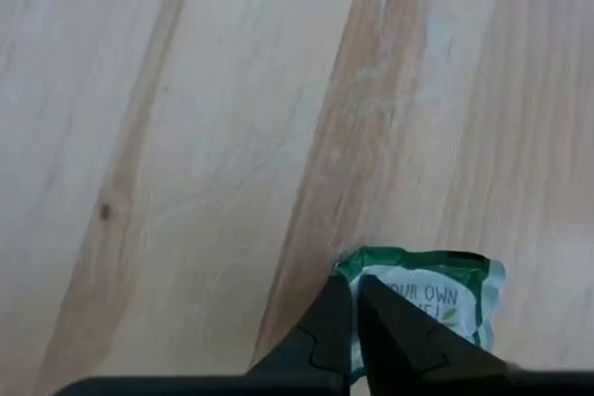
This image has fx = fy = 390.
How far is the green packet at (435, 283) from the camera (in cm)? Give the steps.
Actual span ≈ 4.1 cm
Endpoints: (355, 252), (496, 307)
Span in the image = √((496 - 355)² + (307 - 252)²) = 151 px
Depth = focal length · actual span / span in the image = 390 · 4.1 / 151 = 10.6 cm
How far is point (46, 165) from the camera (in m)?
0.080
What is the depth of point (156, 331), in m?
0.086
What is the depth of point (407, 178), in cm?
10.2
